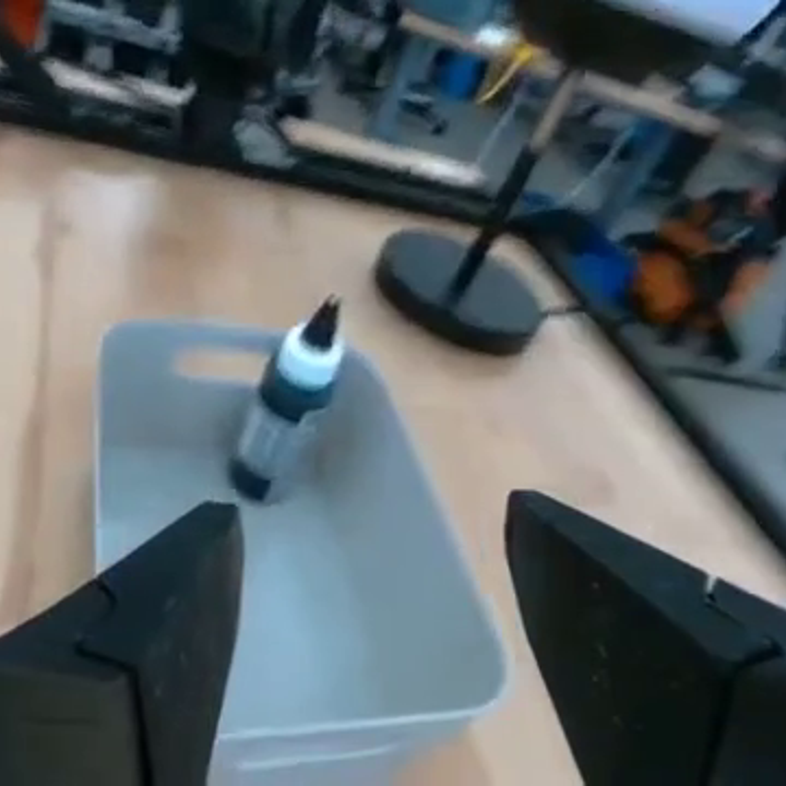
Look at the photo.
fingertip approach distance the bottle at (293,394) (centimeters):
20.6
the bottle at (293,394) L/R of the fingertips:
left
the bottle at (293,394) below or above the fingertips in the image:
above
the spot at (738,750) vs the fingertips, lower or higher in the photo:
lower
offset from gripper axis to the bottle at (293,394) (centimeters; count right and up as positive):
-1.8, -5.7
